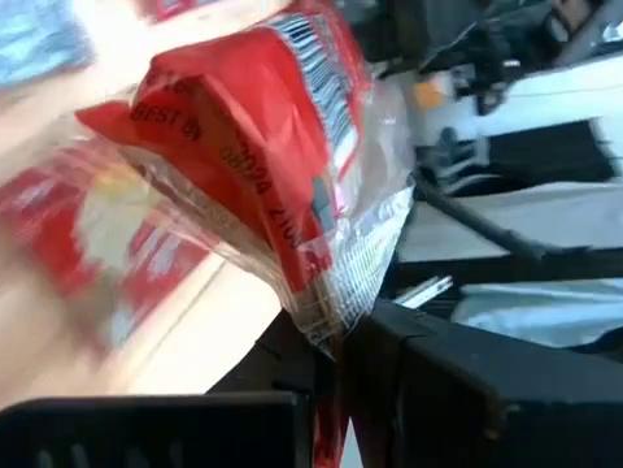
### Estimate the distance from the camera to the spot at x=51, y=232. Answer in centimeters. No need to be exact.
21

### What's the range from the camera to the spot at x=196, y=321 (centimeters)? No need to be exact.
30

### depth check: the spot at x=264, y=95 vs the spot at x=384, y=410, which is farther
spot at x=264, y=95

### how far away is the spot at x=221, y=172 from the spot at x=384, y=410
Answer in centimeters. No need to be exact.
5

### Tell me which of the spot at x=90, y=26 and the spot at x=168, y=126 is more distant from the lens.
spot at x=90, y=26

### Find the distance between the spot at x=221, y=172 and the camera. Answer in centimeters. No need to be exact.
8

